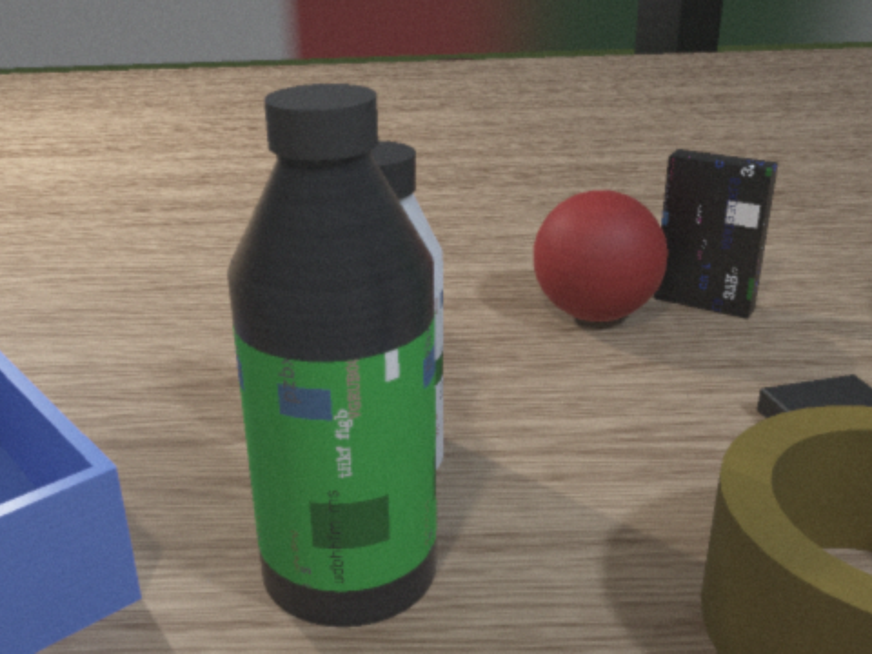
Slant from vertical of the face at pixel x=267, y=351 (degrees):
1
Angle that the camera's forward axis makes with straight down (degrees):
63
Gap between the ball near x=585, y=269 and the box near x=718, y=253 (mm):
5
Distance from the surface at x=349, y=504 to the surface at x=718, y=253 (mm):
277
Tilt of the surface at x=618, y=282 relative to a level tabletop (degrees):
89
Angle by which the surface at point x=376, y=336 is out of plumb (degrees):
0
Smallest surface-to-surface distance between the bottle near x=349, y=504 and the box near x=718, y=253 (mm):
223
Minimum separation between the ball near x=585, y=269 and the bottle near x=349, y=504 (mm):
158
